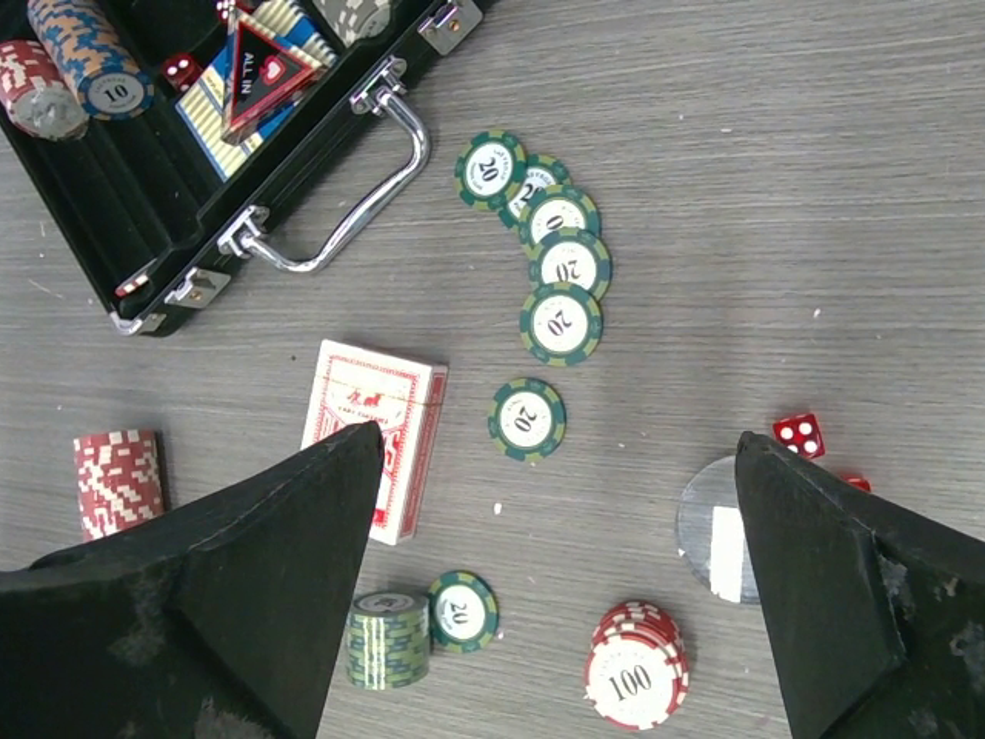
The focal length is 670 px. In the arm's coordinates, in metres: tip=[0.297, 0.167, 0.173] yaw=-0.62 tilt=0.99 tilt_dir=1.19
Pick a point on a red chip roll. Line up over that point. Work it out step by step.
Red chip roll: pixel (120, 496)
Where the gripper would land: (682, 432)
Error right in the picture ≈ -0.307 m
Error up in the picture ≈ -0.038 m
Picture right, in the arm's axes = (cos(yaw), sin(yaw)) = (cos(-0.62), sin(-0.62)) = (0.814, -0.581)
Picture up, in the arm's axes = (-sin(yaw), cos(yaw)) = (0.581, 0.814)
Move = error right · picture right + error up · picture up = -0.307 · (0.814, -0.581) + (-0.038) · (0.581, 0.814) = (-0.272, 0.147) m
Target = tip + move = (0.297, 0.167) + (-0.272, 0.147) = (0.025, 0.314) m
Length of the move = √((-0.272)² + 0.147²) = 0.309 m
Lined up before moving (within 0.02 m)? 0.309 ≥ 0.02, so no
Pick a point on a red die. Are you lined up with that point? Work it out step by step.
Red die: pixel (796, 430)
Where the gripper would land: (682, 432)
Error right in the picture ≈ 0.050 m
Error up in the picture ≈ 0.001 m
Picture right, in the arm's axes = (cos(yaw), sin(yaw)) = (cos(-0.62), sin(-0.62)) = (0.814, -0.581)
Picture up, in the arm's axes = (-sin(yaw), cos(yaw)) = (0.581, 0.814)
Move = error right · picture right + error up · picture up = 0.050 · (0.814, -0.581) + 0.001 · (0.581, 0.814) = (0.041, -0.028) m
Target = tip + move = (0.297, 0.167) + (0.041, -0.028) = (0.338, 0.139) m
Length of the move = √(0.041² + (-0.028)²) = 0.050 m
Lined up (within 0.02 m)? 0.050 ≥ 0.02, so no
